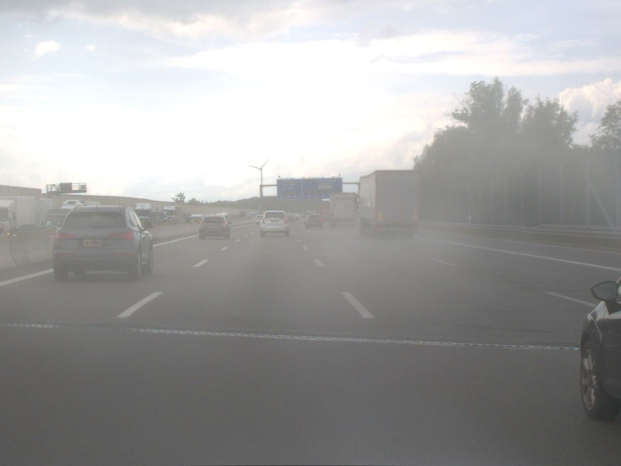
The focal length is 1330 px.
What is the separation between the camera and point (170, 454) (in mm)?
8398

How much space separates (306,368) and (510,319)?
6.61 m

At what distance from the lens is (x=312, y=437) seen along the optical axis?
9.09 meters

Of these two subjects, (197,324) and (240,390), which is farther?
(197,324)

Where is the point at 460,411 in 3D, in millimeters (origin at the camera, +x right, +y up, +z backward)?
(1176, -1384, -10431)

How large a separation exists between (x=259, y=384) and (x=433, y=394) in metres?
1.61

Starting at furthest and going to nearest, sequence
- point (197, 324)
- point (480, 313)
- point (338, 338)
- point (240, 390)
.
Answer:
point (480, 313) → point (197, 324) → point (338, 338) → point (240, 390)

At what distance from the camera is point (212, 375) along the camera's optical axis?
1248cm

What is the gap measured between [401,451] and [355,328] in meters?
9.00

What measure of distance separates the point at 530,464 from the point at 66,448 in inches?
116

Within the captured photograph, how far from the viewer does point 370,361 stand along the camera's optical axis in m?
13.9

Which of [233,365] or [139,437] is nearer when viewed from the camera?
[139,437]

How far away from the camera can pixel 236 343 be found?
50.9 feet

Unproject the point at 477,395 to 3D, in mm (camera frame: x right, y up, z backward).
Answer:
(1406, -1357, -11250)

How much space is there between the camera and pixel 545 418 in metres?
9.97

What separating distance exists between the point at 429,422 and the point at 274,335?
697cm

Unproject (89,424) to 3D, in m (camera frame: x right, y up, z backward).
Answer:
(-1.60, -1.38, -9.61)

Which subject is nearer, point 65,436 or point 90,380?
point 65,436

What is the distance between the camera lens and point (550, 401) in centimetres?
1081

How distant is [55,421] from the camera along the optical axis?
9746 millimetres

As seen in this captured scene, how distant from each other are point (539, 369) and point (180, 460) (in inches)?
221

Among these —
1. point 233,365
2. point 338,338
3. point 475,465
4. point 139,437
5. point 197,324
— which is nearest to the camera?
point 475,465

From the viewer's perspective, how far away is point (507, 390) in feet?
37.7
